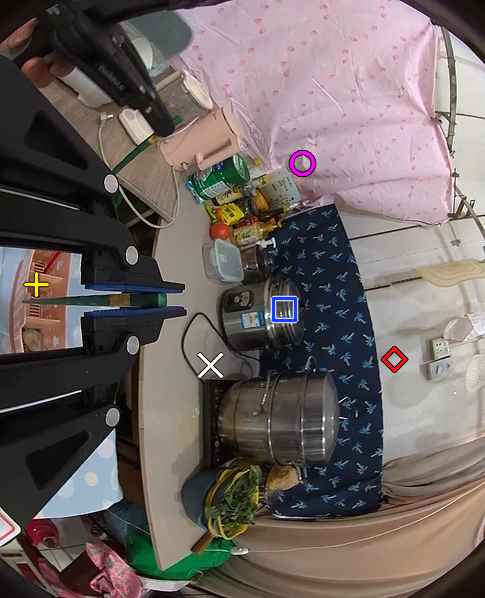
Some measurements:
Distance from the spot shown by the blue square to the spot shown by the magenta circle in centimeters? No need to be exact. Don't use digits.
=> Sixty-eight centimetres
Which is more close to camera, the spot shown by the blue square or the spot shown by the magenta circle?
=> The spot shown by the blue square
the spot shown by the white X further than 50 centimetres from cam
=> Yes
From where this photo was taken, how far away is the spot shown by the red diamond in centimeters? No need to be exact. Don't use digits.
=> Eighty-one centimetres
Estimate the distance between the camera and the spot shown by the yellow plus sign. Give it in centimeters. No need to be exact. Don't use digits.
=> Twenty-six centimetres
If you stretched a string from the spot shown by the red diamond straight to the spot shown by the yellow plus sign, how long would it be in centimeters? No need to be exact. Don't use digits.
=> One hundred eighteen centimetres
